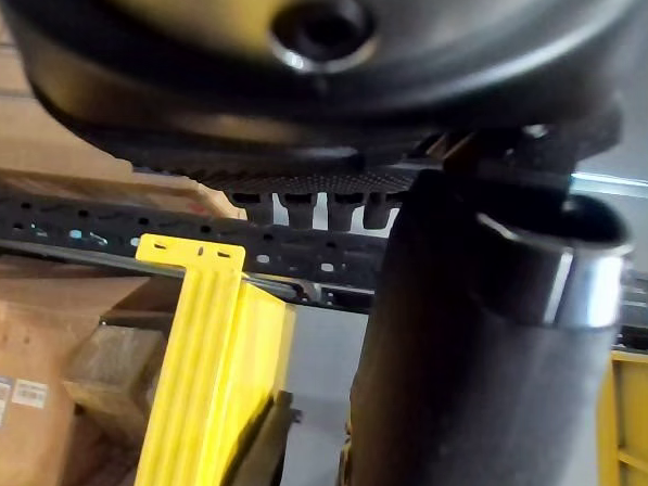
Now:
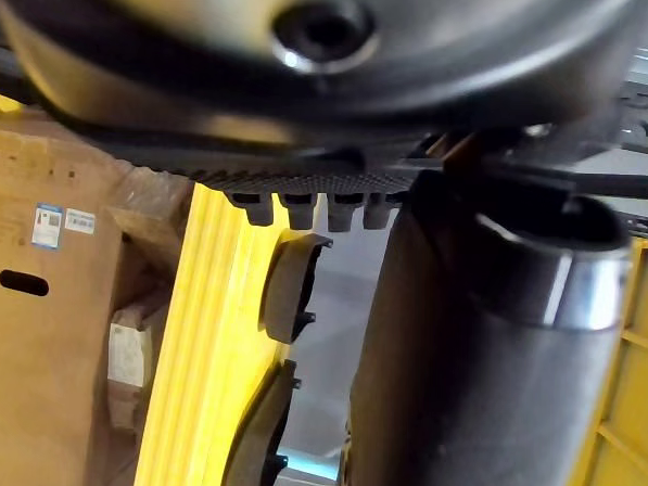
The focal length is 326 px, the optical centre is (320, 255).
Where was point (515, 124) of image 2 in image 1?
on the gripper
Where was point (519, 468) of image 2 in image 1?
moved
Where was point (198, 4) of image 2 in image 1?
moved
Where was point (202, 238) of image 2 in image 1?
[164, 446]
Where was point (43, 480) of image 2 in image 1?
out of view
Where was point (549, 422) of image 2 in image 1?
moved
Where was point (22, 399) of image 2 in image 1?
out of view
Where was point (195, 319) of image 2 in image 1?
out of view
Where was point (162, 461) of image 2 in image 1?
out of view
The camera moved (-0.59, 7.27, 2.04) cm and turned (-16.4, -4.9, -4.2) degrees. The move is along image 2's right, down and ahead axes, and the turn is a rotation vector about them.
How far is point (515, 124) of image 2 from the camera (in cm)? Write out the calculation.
Match in image 1: it moves with the camera, so can't triangulate
Depth: about 4.9 cm
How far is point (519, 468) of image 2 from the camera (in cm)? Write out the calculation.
Match in image 1: it moved, so can't triangulate
Depth: about 4.7 cm
